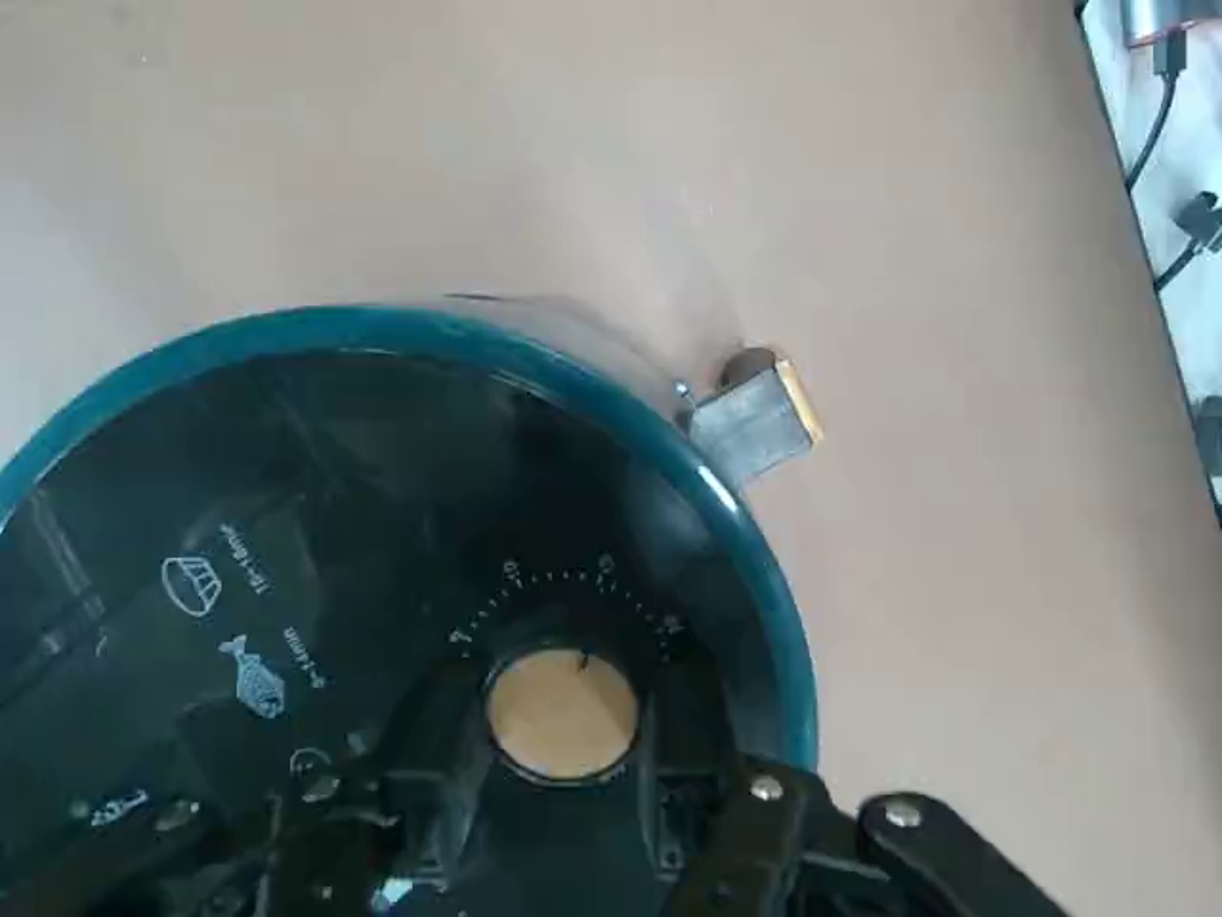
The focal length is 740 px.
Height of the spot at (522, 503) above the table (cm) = 26.6
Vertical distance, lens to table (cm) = 42.3
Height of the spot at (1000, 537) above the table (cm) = 0.0
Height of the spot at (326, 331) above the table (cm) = 26.5
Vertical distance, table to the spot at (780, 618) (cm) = 26.5
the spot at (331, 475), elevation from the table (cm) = 26.6
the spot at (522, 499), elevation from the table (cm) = 26.6
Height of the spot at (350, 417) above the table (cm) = 26.6
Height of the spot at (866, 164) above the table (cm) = 0.0
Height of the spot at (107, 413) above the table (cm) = 26.5
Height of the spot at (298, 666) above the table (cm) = 26.6
